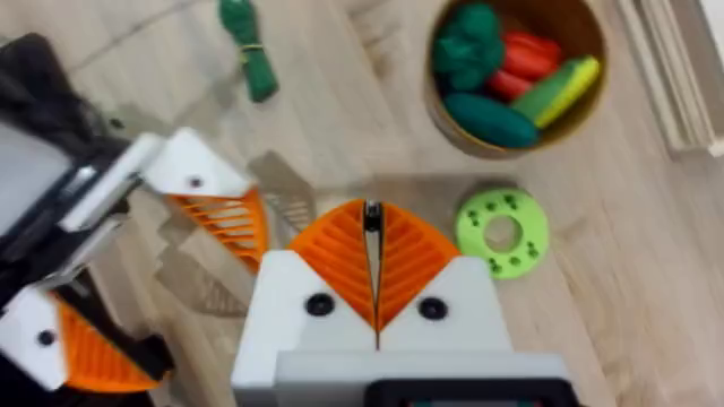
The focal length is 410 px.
**Question:** Checking: how far is the small dark-green leafy toy vegetable seen at x=246, y=48 from the surface at x=165, y=190? (Unit: cm)
**Answer:** Around 20.3 cm.

**Question:** Next: the surface at x=160, y=327 or the surface at x=165, y=190, which is closer to the camera?
**Answer:** The surface at x=165, y=190.

**Question:** Let me know the depth of the small dark-green leafy toy vegetable seen at x=246, y=48. (Unit: cm)
**Answer:** Around 39.2 cm.

**Question:** How far away does the surface at x=629, y=114 sit from the point where this was shot? (Unit: cm)
**Answer:** Around 41.1 cm.

**Question:** Camera distance of the surface at x=646, y=344? (Unit: cm)
**Answer:** Around 42.3 cm.

